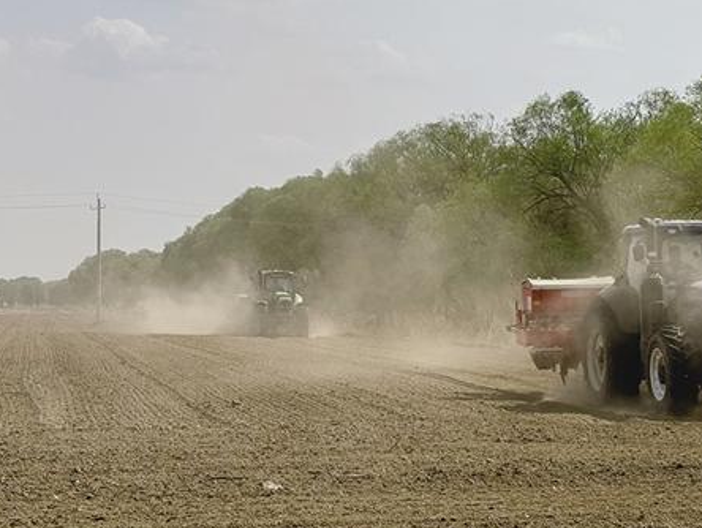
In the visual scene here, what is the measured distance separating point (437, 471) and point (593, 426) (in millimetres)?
4268

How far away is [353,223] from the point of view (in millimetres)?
79665

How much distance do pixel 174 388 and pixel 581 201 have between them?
2404 cm

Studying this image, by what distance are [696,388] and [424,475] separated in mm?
6213

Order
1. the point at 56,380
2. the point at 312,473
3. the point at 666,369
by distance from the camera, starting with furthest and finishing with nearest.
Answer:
1. the point at 56,380
2. the point at 666,369
3. the point at 312,473

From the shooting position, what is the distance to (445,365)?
30.3 m

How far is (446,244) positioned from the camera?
2142 inches

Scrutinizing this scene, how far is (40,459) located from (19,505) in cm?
284

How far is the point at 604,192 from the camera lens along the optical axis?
43164mm

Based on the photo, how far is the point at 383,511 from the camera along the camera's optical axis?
420 inches

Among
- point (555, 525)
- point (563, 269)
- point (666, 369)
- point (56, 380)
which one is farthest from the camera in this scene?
point (563, 269)

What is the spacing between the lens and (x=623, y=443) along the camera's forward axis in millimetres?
14702

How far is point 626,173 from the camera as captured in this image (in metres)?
40.6

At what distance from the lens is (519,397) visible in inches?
832

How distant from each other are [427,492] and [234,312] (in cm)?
5239

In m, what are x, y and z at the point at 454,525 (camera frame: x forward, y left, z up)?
(10.06, -0.76, -1.92)

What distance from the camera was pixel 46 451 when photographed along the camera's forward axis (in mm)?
14467

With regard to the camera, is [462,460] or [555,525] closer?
[555,525]

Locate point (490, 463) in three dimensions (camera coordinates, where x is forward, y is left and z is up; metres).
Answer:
(13.20, -1.35, -1.93)

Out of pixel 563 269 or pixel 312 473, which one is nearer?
pixel 312 473

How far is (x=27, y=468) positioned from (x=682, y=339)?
8451 mm

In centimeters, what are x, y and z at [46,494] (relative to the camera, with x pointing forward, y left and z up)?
(1159, 258, -195)
